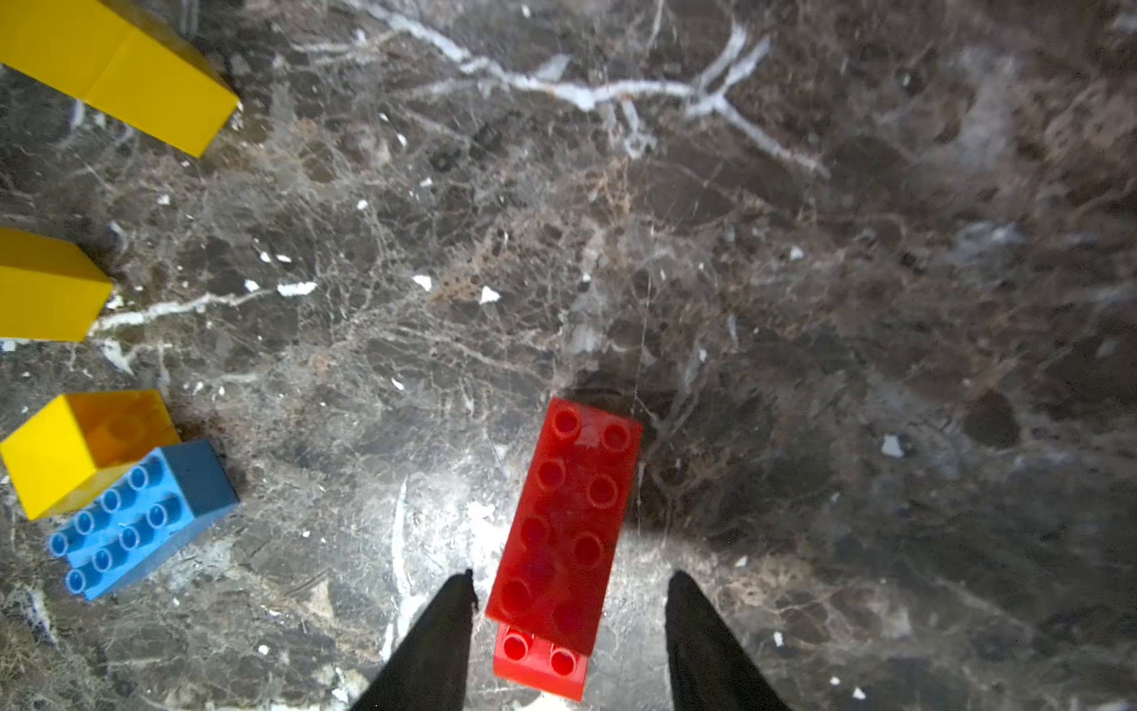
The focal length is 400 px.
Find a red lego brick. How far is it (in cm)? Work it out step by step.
Position in the image: (546, 598)
Opposite edges: (517, 510), (616, 540)
Size in the image = √((616 - 517)² + (540 - 510)²) = 103 px
Real size ≈ 2.8 cm
Distance from the camera = focal length × real size / size in the image = 400 × 2.8 / 103 = 10.9 cm
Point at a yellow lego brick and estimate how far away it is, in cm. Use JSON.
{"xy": [92, 433], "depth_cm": 15.3}
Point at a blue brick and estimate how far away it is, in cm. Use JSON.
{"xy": [172, 497], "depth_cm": 15.8}
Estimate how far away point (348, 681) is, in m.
0.166
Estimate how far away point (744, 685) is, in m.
0.063
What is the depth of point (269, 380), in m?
0.173
